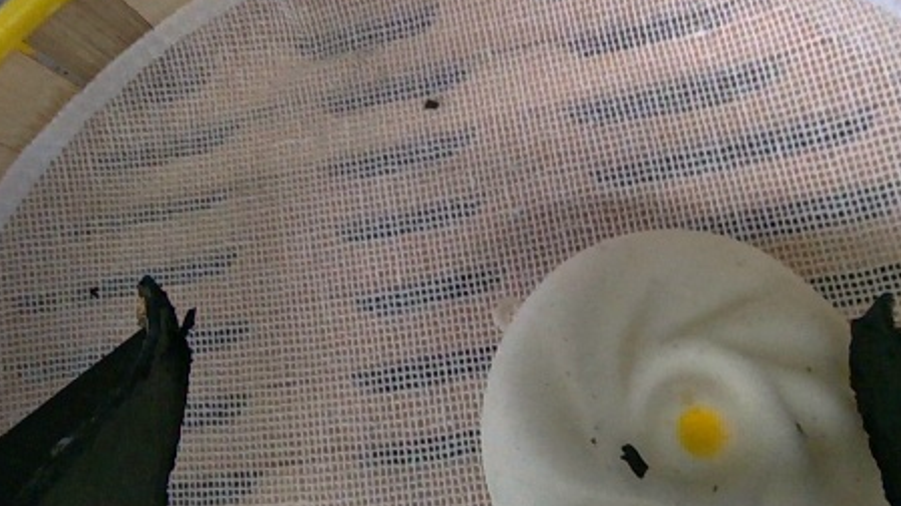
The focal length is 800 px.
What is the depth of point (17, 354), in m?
0.150
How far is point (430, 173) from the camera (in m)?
0.151
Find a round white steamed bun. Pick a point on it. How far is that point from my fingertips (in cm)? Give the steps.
Where the fingertips would meet: pixel (508, 343), depth ≈ 10.2 cm
Round white steamed bun: pixel (673, 344), depth ≈ 10.2 cm
Forward = object depth − fingertip depth = 10.2 − 10.2 = 0.0 cm
Right of the fingertips ≈ 2.1 cm
Down from the fingertips ≈ 0.0 cm
Total distance = √(forward² + right² + down²) = √(0.0² + 2.1² + 0.0²) = 2.1 cm
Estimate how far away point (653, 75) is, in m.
0.147
